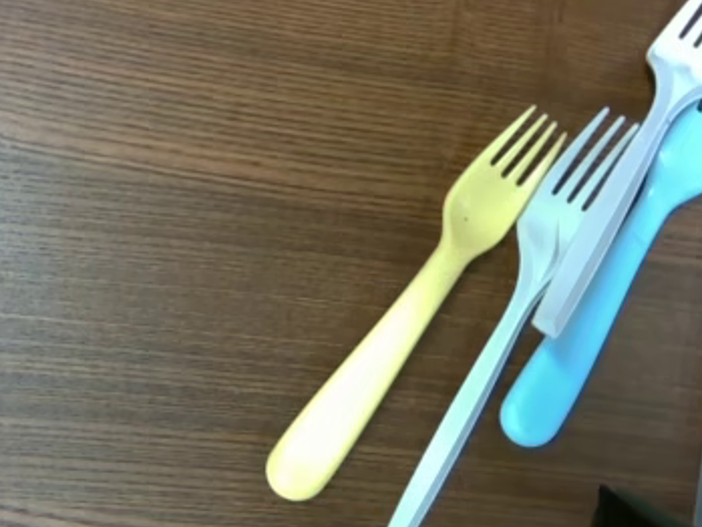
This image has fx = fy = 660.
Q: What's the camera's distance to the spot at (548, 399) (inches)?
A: Roughly 9.3 in
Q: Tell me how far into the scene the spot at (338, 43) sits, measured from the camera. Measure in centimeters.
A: Roughly 24.2 cm
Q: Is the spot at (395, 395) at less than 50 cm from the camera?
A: Yes
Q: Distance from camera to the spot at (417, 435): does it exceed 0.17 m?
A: Yes
